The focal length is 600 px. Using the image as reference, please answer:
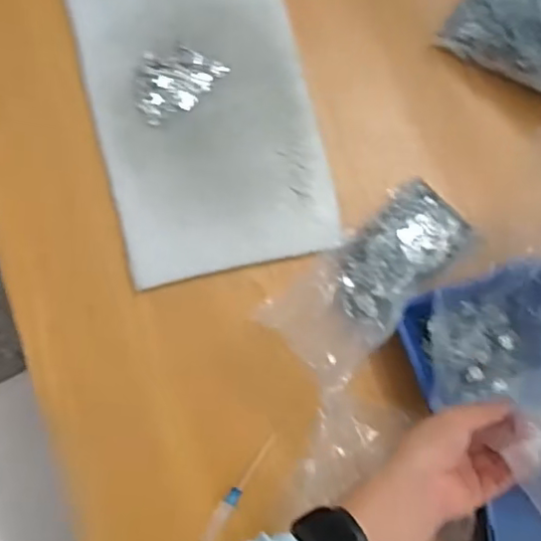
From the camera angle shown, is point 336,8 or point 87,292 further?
point 336,8

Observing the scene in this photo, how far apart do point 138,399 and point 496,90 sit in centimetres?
46.2

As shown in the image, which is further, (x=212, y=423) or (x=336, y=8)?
(x=336, y=8)

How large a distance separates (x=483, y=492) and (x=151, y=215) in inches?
14.06

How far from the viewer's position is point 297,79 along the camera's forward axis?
0.590 m

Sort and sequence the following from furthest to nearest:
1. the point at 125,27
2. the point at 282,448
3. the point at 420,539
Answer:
the point at 125,27
the point at 282,448
the point at 420,539

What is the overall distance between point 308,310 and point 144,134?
23.2cm

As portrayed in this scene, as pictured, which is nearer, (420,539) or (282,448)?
(420,539)

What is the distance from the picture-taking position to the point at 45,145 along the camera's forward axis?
56.3cm

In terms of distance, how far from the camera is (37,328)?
0.526 m

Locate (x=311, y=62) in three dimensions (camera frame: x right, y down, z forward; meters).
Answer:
(0.042, -0.212, 0.610)

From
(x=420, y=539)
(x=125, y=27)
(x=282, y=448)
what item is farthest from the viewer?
(x=125, y=27)

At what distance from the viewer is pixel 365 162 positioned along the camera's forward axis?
1.951 feet

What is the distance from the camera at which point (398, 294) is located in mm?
512

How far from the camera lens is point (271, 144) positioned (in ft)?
1.893

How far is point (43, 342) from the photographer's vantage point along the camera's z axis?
0.525 metres

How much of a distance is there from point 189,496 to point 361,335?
0.673ft

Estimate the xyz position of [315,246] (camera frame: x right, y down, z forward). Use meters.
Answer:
(0.042, -0.023, 0.561)

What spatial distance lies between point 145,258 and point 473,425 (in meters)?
0.308

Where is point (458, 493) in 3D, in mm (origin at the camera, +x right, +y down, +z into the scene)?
(125, 148, 394)

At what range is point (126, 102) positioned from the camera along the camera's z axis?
0.567 meters

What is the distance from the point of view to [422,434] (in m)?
0.425

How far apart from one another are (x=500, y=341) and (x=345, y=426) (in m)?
0.161
